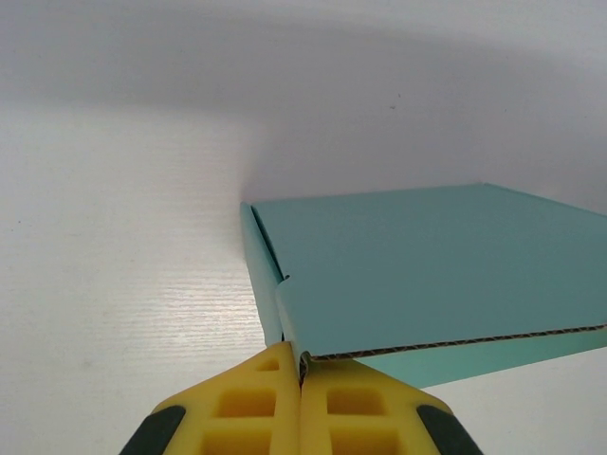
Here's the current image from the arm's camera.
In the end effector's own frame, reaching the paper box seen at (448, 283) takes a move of 4.1 centimetres right, 0.9 centimetres up and 2.2 centimetres forward.
